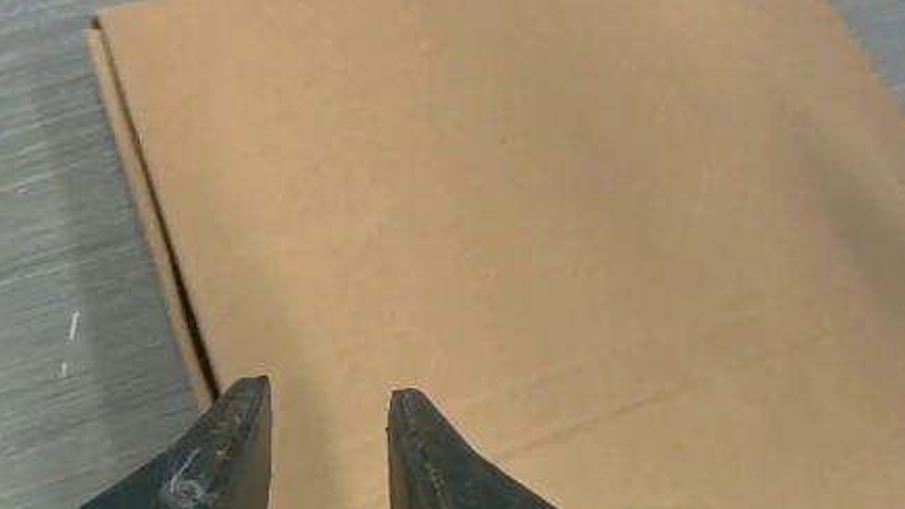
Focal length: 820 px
gripper tip distance to the cardboard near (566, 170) ... 0.16 meters
